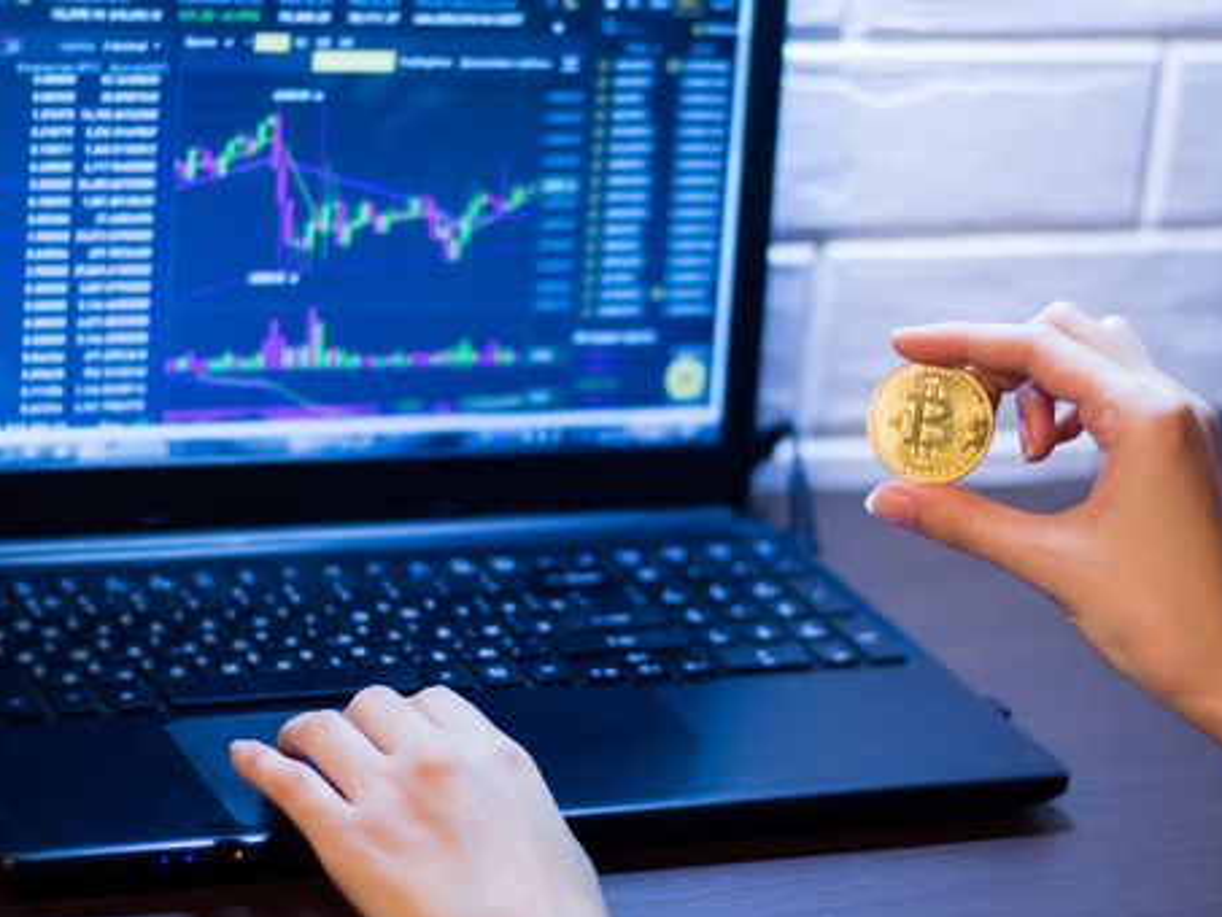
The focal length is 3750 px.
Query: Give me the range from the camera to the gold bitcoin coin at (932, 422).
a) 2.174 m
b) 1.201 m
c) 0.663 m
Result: b) 1.201 m
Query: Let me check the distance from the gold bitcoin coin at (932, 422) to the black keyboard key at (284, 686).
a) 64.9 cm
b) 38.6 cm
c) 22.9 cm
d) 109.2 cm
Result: c) 22.9 cm
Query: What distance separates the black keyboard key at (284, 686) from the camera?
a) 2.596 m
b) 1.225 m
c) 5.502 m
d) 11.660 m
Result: b) 1.225 m
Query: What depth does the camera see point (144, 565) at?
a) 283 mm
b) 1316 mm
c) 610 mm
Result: b) 1316 mm
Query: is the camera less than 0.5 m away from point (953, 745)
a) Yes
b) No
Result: b) No
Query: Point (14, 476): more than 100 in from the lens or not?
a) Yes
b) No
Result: b) No
